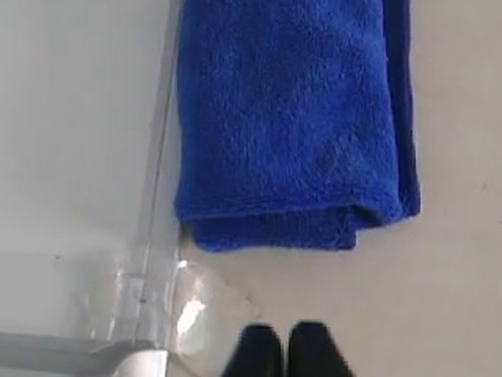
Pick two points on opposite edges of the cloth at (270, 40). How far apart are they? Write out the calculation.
Real span ≈ 8.0 cm
Edge pixels: (179, 40), (408, 40)
Span in the image = 408 − 179 = 229 px
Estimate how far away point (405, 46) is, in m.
0.271
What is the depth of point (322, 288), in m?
0.264
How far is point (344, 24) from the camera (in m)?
0.247
